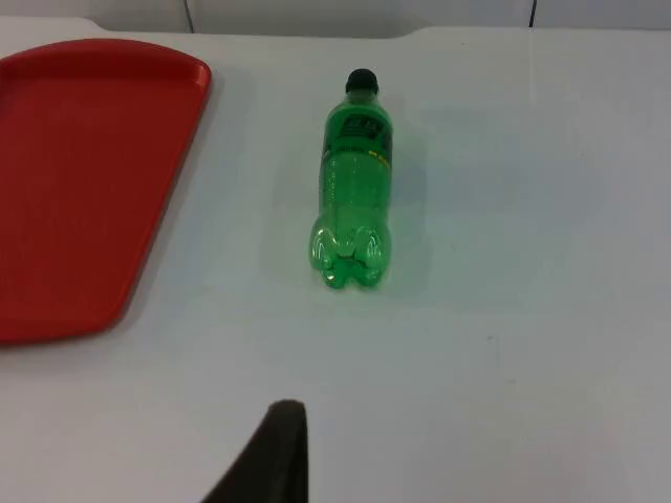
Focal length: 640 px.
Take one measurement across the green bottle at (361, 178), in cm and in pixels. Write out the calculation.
True size ≈ 5.6 cm
Opposite edges: (319, 178), (390, 179)
Size in pixels = √((390 − 319)² + (179 − 178)²) = 71 px
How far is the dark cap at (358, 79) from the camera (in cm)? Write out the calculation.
True size ≈ 2.6 cm
Opposite edges: (348, 79), (377, 81)
Size in pixels = √((377 − 348)² + (81 − 79)²) = 29 px
Depth = focal length × true size / size in pixels = 640 × 2.6 / 29 = 57.4 cm
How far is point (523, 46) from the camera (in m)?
0.689
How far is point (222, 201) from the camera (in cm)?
56.2
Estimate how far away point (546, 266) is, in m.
0.492
